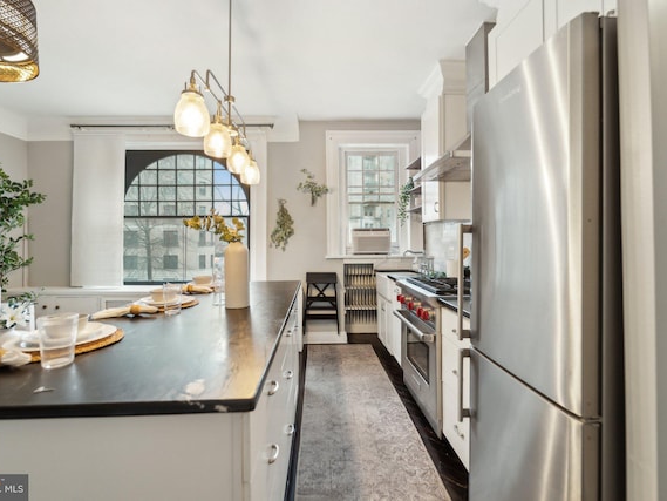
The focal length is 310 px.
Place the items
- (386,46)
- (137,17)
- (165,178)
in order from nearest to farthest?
(137,17)
(386,46)
(165,178)

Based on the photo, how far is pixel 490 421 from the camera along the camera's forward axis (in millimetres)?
1117

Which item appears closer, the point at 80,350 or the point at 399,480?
the point at 80,350

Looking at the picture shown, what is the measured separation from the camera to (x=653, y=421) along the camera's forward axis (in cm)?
69

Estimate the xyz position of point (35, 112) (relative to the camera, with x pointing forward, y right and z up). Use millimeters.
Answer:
(3502, -3502, 1625)

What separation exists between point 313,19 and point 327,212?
6.75 ft

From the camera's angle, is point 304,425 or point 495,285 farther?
point 304,425

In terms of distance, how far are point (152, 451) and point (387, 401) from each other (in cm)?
203

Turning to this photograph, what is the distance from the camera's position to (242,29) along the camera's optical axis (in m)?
2.16

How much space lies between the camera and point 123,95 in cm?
310

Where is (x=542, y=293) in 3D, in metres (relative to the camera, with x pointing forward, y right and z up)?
(0.87, 0.57, -0.12)

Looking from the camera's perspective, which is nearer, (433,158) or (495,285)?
(495,285)

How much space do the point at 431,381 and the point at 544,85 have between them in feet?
5.39

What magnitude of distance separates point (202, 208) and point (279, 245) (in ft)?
3.68

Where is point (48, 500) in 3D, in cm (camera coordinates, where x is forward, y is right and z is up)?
(61, -58, -51)

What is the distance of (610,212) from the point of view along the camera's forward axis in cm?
77

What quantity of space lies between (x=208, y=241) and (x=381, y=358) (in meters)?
2.54

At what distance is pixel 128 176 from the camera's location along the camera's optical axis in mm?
3837

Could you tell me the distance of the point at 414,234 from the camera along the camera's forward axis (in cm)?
384

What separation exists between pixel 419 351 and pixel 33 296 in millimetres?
4120

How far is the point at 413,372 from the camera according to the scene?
2274mm

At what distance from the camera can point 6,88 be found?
2.94m

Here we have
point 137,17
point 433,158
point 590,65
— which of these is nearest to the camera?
point 590,65
